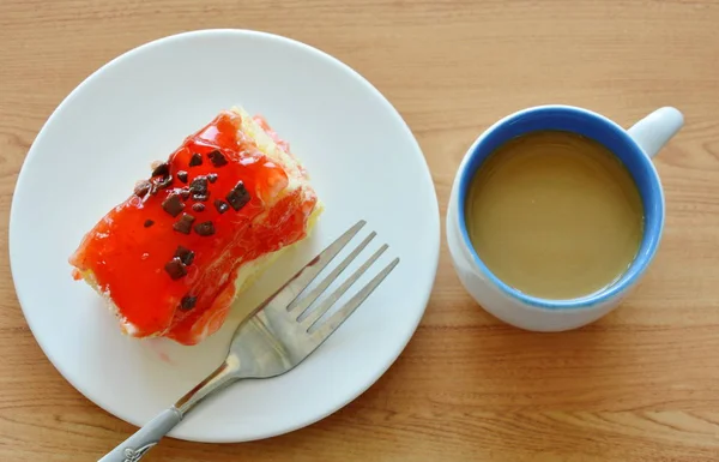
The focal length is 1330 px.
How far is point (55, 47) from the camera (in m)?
0.604
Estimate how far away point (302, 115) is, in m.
0.584
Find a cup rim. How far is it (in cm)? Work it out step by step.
Location: (645, 244)
Edge pixels: (475, 141), (640, 275)
Size in the image = √((640 - 475)² + (275 - 141)²) = 213 px
Physical size ≈ 8.3 cm
Distance = focal length · physical size / size in the image = 1330 · 8.3 / 213 = 51.8 cm
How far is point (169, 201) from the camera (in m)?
0.527
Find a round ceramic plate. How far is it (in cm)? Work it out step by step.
Location: (150, 131)
Edge pixels: (13, 261), (430, 185)
Size in the image = √((430 - 13)² + (261 - 185)²) = 424 px
Physical size ≈ 18.2 cm
Distance = focal length · physical size / size in the image = 1330 · 18.2 / 424 = 57.1 cm
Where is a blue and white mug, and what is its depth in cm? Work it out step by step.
Location: (636, 166)
Edge pixels: (485, 307), (663, 108)
Size in the image = √((663 - 485)² + (307 - 108)²) = 267 px
Physical size ≈ 10.7 cm
Distance = focal length · physical size / size in the image = 1330 · 10.7 / 267 = 53.3 cm
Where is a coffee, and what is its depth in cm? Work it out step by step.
Location: (555, 215)
Edge pixels: (471, 183), (638, 247)
Size in the image = √((638 - 471)² + (247 - 183)²) = 179 px
Physical size ≈ 7.3 cm
Distance = focal length · physical size / size in the image = 1330 · 7.3 / 179 = 54.2 cm
